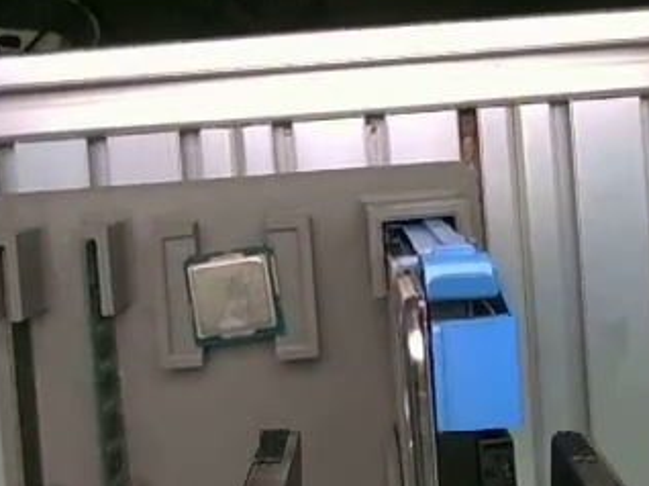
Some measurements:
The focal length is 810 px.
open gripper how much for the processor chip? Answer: 3.5cm
